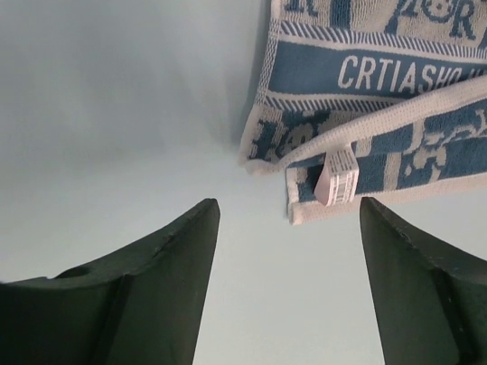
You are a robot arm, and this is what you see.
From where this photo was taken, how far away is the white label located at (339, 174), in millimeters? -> 192
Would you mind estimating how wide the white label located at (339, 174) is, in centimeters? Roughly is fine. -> 2
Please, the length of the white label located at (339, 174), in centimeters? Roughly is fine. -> 4
